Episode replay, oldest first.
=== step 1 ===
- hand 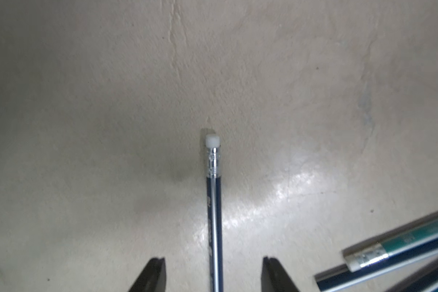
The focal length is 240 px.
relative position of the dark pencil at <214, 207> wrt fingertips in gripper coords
Left by 0.2 cm, up by 0.1 cm, forward by 3.1 cm.

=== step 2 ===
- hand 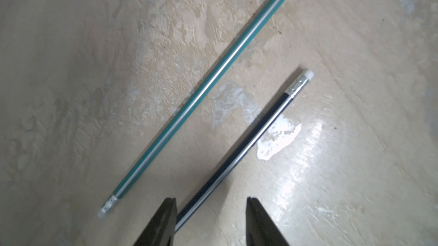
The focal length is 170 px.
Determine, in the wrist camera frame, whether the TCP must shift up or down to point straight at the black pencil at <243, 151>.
Up.

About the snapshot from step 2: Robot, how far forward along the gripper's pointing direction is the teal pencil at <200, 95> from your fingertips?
3.7 cm.

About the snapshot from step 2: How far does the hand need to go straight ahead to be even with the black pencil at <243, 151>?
2.2 cm.

